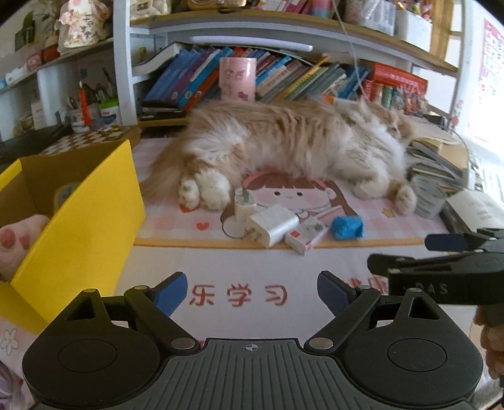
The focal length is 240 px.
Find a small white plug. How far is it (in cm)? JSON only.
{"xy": [243, 205], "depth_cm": 30.0}
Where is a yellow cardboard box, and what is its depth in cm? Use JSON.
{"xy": [78, 220], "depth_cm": 15.7}
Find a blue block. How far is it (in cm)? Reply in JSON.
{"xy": [347, 226], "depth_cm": 28.6}
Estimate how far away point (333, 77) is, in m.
0.533
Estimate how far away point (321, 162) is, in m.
0.397
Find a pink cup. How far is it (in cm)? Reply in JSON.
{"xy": [237, 78], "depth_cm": 47.3}
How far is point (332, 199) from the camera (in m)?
0.369
